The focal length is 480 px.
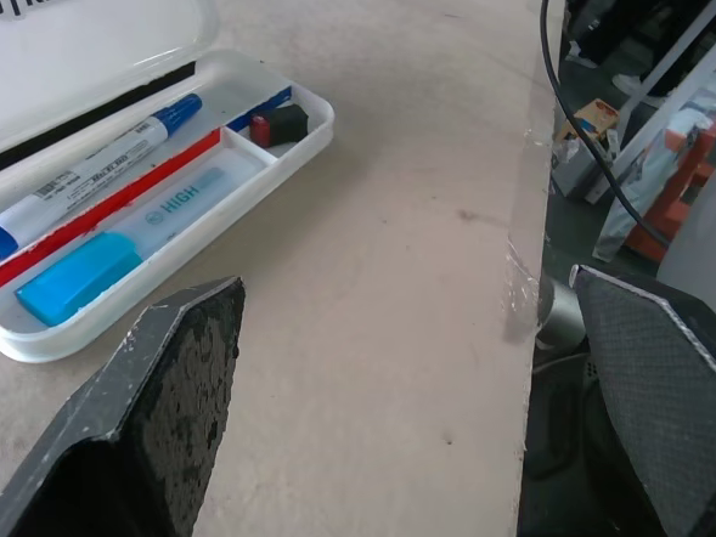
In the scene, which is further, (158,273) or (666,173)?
(666,173)

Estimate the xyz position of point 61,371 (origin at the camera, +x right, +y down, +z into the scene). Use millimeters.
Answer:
(-105, 36, 170)

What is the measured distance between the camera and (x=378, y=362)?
20.1 centimetres

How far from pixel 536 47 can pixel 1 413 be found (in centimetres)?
45.9

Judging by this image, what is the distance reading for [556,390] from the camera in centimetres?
30.6

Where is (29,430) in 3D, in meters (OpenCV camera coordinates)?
(-0.106, 0.053, 0.157)

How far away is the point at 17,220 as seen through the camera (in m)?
0.196

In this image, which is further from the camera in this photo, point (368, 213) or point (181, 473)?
point (368, 213)

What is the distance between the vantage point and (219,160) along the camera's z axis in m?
0.249

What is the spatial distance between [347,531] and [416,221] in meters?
0.154

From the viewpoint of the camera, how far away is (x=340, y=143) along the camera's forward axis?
283 mm

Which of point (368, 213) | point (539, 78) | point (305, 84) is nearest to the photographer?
point (368, 213)

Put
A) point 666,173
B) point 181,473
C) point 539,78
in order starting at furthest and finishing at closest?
point 666,173, point 539,78, point 181,473

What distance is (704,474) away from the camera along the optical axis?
0.062m

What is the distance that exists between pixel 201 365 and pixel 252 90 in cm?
24.4

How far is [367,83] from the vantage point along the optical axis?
330 mm

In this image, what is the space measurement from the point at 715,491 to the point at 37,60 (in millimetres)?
261

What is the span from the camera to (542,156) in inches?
12.85

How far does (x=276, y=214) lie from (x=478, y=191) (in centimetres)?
12.3

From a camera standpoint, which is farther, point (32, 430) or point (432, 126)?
point (432, 126)

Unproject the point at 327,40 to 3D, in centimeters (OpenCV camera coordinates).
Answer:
(-2.2, -16.8, 35.1)

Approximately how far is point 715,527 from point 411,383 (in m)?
0.140

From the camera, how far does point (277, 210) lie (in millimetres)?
240
